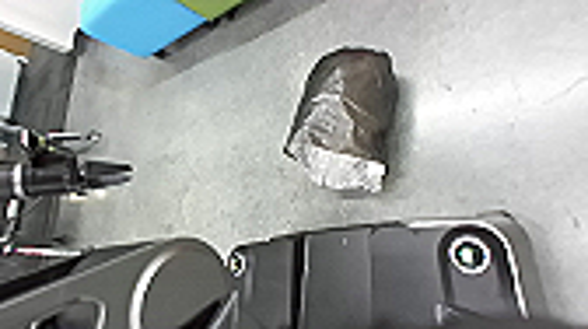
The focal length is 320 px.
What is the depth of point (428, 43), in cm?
89.2
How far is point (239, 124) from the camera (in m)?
1.33
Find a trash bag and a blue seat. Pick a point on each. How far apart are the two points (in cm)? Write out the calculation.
Trash bag: pixel (334, 145), depth: about 78.5 cm
Blue seat: pixel (138, 26), depth: about 149.2 cm
Gap in the image plane: about 103.3 cm
Depth gap = 149.2 - 78.5 = 70.7 cm
Total distance = sqrt(gap in the image plane^2 + depth gap^2) = sqrt(103.3^2 + 70.7^2) = 125.2 cm
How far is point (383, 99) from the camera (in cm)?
82.3
